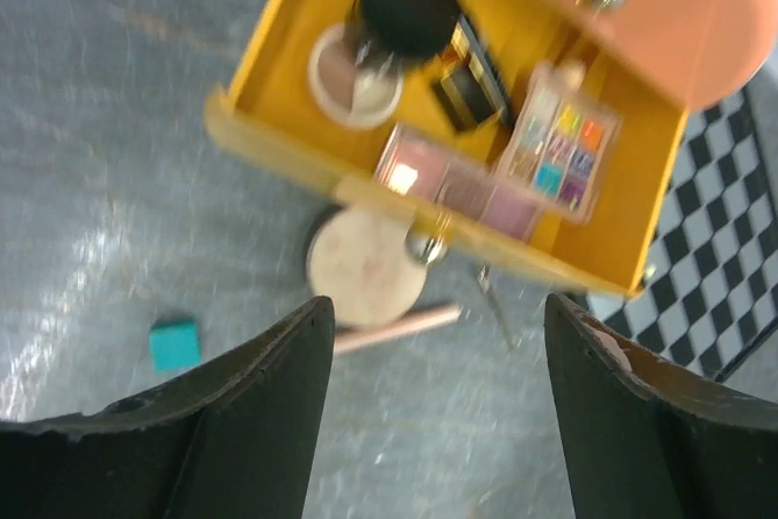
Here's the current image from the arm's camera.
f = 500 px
Where is the eyeshadow palette seen at [557, 153] left-right relative to the gripper fingers, and how far? [inches] No need to be exact.
right by 3
tool tip to the drawer seen at [523, 21], distance please
[inches] No need to be exact.
9
How far must the jaws travel forward to reach the level of the eyeshadow palette seen at [557, 153]? [inches] No need to be exact.
6
